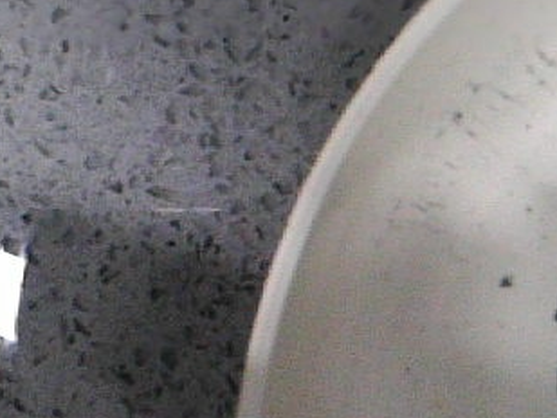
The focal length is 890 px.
Input: Distance from camera to the spot at x=494, y=350: does it exceed 6.3 centimeters? True or false?
Output: True.
Input: So is the spot at x=260, y=379 further from the camera than 20 centimeters, would you say? True or false?
Output: False.
Input: So how far away from us is the spot at x=199, y=141 in this picture?
Output: ~14.5 centimeters.
Input: Checking: how far is the spot at x=543, y=341 from my camera right now?
Output: ~14.5 centimeters.
